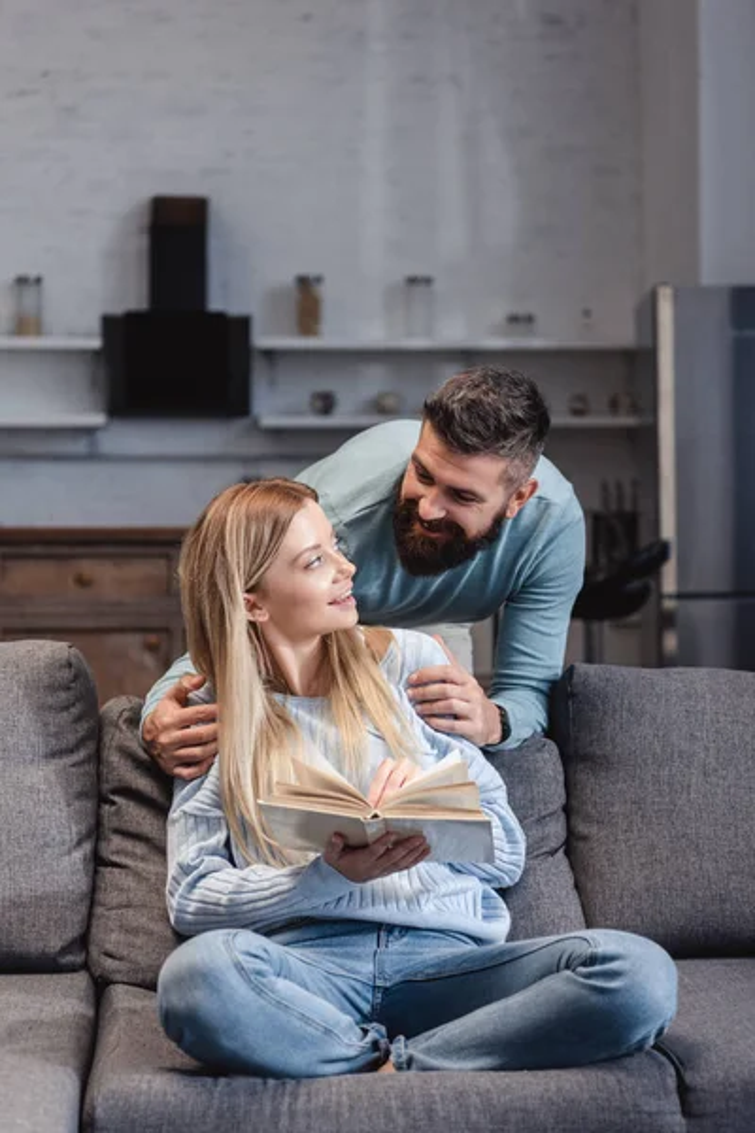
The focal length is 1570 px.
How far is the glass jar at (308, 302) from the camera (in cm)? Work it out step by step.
Endpoints: (308, 274), (308, 338)
Actual span ~ 26.5 cm
Span in pixels = 338 - 274 = 64 px
Distance from the camera = focal length * actual span / span in pixels = 1570 * 26.5 / 64 = 650.1 cm
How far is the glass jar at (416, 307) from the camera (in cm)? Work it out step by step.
Endpoints: (418, 274), (418, 339)
Actual span ~ 27.6 cm
Span in pixels = 339 - 274 = 65 px
Distance from the camera = focal length * actual span / span in pixels = 1570 * 27.6 / 65 = 666.6 cm
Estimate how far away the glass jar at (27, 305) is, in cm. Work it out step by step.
Endpoints: (27, 274), (27, 337)
Actual span ~ 25.9 cm
Span in pixels = 337 - 274 = 63 px
Distance from the camera = focal length * actual span / span in pixels = 1570 * 25.9 / 63 = 645.4 cm
